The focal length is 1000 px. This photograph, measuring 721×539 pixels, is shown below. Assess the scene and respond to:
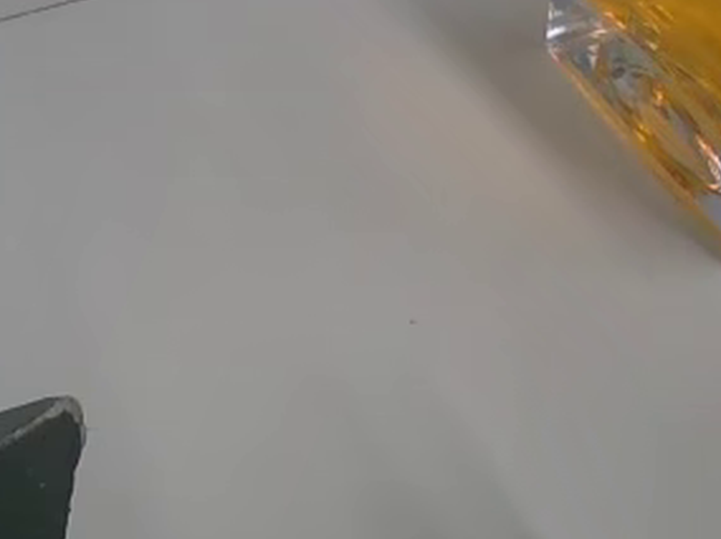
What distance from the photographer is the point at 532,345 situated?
17.9 cm

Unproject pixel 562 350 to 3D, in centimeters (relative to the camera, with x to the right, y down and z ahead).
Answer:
(3.5, 1.4, 17.7)

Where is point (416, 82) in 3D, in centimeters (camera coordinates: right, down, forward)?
(1.3, -4.5, 24.4)

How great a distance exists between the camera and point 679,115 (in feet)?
0.671

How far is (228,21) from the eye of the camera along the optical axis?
0.271 meters

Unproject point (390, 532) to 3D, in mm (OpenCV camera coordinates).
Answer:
(4, 40, 149)

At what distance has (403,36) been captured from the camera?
0.852ft

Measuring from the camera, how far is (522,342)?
0.587 ft

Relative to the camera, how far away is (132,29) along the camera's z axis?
271mm

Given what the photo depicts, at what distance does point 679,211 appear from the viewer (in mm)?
204

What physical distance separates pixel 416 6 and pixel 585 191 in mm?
87

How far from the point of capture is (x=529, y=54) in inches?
9.91

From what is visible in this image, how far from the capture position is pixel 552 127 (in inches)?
8.99
